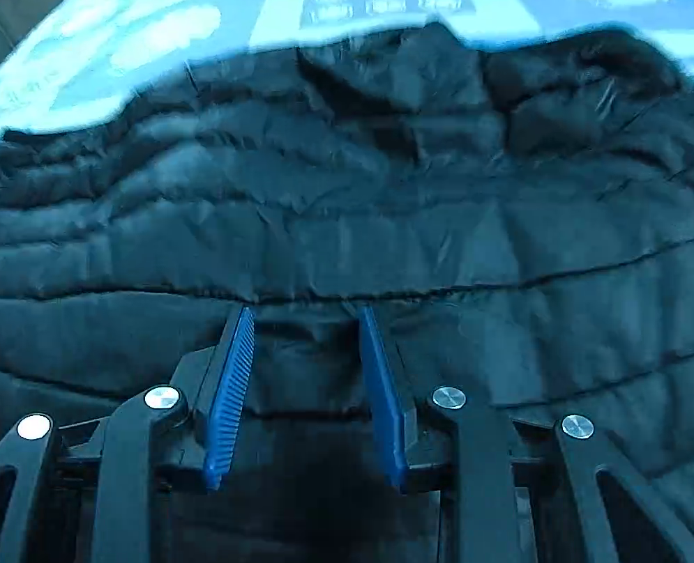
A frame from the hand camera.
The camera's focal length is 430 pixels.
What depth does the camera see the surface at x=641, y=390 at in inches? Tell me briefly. About 5.0 in from the camera.
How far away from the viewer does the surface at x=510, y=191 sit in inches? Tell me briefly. Close to 7.1 in.
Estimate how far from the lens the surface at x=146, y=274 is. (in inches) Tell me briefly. Roughly 6.5 in from the viewpoint.
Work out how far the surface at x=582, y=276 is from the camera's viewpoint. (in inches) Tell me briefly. Roughly 6.0 in from the viewpoint.
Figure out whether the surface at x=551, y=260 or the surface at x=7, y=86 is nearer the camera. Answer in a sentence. The nearer one is the surface at x=551, y=260.
